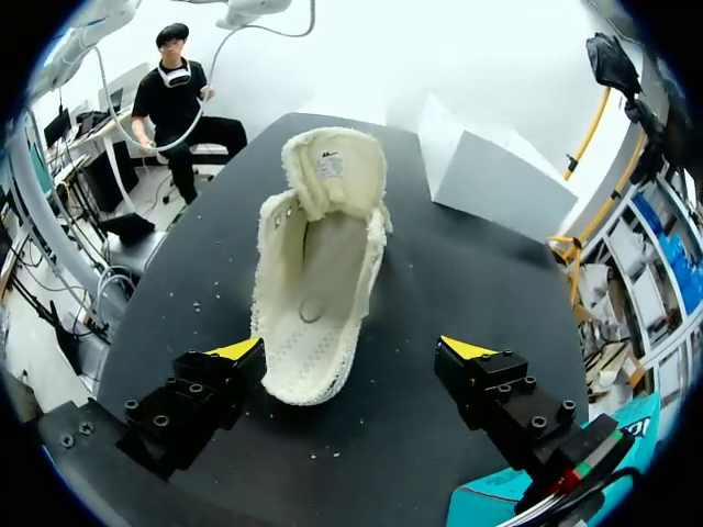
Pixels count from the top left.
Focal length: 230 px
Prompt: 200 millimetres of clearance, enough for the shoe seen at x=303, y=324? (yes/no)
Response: Yes.

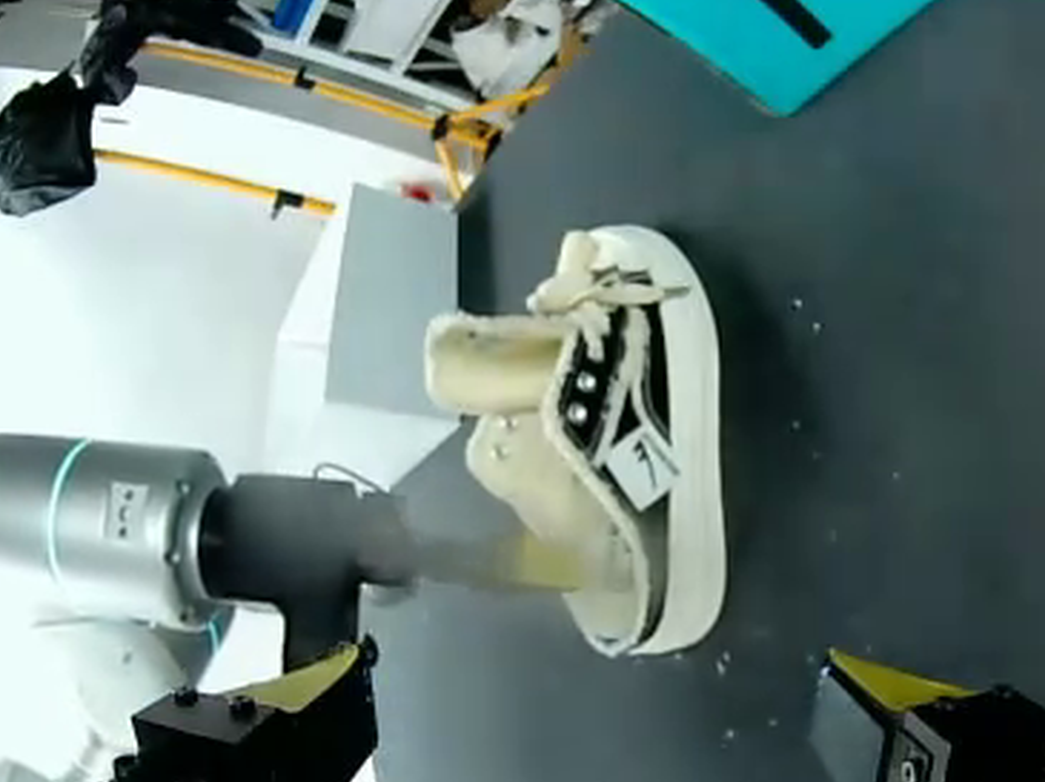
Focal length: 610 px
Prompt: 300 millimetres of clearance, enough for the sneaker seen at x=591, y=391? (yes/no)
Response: Yes.

